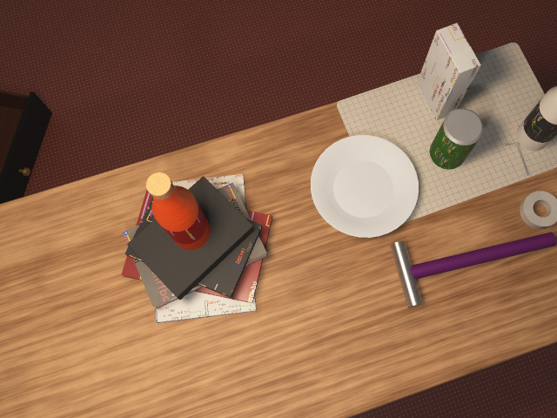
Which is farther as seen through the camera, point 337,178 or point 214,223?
point 337,178

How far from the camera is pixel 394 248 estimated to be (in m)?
1.030

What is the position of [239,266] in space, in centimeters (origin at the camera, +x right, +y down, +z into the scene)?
(-6.2, 9.3, 98.5)

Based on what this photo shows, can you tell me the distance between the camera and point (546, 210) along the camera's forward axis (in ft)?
3.483

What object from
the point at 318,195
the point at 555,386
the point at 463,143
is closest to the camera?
the point at 463,143

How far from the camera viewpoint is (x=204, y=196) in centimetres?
99.0

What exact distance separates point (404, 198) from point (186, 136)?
114.8 cm

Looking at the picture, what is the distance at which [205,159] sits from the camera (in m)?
1.113

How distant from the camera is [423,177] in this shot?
1088 mm

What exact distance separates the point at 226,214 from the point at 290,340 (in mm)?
236

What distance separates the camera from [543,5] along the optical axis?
2157mm

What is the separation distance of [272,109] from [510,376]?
1140mm

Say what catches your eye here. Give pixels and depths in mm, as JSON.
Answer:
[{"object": "hammer", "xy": [459, 261], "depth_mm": 1016}, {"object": "plate", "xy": [364, 185], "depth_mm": 1083}, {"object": "bottle", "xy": [177, 212], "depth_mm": 811}]

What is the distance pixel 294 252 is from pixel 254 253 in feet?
0.278

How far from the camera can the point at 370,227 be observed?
3.445 feet

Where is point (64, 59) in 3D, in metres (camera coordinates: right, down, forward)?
(-0.742, -0.519, 2.158)

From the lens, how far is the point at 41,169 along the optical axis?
6.700ft

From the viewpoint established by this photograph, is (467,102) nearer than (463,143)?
No
